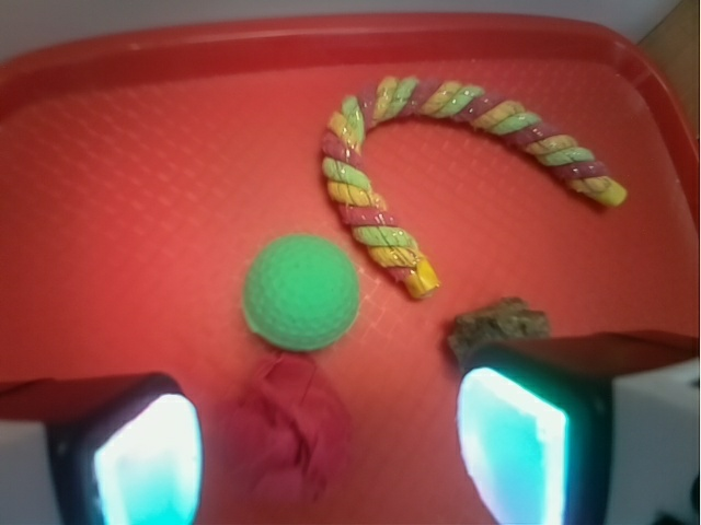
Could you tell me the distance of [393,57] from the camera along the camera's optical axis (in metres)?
0.18

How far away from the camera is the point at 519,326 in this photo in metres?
0.13

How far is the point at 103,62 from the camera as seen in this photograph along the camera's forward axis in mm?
150

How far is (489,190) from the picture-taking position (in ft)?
0.56

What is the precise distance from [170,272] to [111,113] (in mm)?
80

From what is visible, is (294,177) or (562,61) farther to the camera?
(562,61)

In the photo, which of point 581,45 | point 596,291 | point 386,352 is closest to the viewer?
point 386,352

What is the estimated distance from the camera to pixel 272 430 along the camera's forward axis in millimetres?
98

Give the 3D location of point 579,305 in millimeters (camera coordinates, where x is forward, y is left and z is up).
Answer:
(163, -116, -18)

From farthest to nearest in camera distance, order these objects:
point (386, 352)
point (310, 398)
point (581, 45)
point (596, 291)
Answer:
point (581, 45), point (596, 291), point (386, 352), point (310, 398)

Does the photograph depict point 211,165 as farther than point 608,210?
No

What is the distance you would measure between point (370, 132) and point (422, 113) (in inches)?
1.04

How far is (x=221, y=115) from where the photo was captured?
16.1 cm

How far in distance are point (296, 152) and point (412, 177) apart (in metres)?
0.05

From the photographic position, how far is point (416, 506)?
134 mm

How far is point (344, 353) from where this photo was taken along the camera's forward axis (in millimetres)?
143

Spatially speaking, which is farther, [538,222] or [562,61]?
[562,61]

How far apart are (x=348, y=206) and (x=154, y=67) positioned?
10.9cm

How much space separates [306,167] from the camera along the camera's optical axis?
0.16 m

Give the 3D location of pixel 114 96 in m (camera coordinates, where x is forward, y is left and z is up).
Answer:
(0.157, 0.099, 0.078)

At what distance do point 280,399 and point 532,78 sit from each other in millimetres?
212

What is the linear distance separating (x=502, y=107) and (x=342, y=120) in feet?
0.25

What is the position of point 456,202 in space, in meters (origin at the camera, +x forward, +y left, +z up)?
(0.165, -0.057, 0.030)
